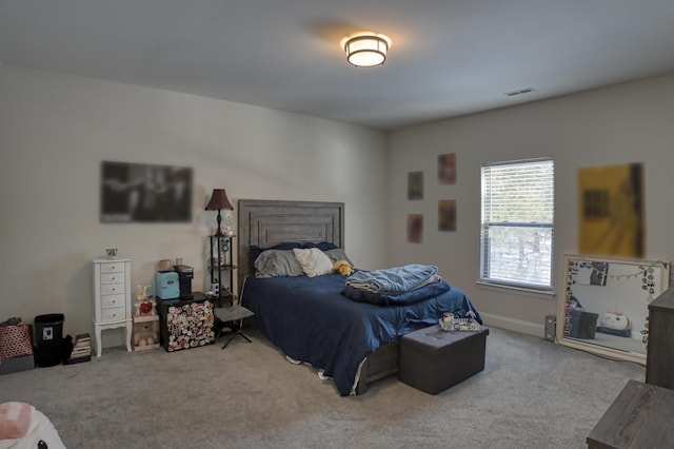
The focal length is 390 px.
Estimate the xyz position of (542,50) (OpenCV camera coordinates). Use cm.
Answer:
(157, -133, 296)

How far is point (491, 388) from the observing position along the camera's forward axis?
117 inches

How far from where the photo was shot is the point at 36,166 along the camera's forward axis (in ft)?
11.2

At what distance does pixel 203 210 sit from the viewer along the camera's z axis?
14.1 feet

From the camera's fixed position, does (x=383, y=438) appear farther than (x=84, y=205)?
No

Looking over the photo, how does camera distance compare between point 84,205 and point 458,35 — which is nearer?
point 458,35

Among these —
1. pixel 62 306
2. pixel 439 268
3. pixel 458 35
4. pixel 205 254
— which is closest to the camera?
pixel 458 35

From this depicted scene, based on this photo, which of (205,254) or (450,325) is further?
(205,254)

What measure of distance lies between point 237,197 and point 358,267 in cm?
209

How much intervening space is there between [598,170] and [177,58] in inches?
159

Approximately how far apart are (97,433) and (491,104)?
183 inches

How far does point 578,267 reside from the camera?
13.1 ft

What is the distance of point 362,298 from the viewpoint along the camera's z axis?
3184mm

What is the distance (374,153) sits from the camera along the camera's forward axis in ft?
19.1

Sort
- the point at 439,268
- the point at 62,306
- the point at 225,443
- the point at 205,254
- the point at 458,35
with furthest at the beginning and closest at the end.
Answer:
the point at 439,268
the point at 205,254
the point at 62,306
the point at 458,35
the point at 225,443

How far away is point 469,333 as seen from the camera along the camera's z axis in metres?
3.12

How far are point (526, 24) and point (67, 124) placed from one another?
3.86 metres

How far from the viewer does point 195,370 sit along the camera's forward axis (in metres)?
3.26

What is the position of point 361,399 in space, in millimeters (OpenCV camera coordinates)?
(177, 1254, 2775)

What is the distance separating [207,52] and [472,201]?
3.44 meters

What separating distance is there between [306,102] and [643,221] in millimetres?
3581

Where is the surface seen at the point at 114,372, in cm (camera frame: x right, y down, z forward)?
(-184, 122, 321)

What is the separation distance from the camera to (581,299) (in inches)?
155
